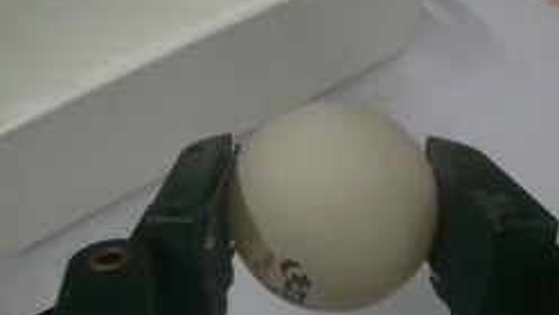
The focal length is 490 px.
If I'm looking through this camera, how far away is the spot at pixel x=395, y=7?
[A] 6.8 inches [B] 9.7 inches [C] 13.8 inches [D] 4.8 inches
B
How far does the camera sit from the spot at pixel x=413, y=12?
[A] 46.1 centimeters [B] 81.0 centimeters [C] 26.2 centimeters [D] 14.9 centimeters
C
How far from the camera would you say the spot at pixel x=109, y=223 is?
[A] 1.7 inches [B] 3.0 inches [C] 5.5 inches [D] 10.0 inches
D
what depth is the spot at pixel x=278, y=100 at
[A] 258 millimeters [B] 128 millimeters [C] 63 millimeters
A
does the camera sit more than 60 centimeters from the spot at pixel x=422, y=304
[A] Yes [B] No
B
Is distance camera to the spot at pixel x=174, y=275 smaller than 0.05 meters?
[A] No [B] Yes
A
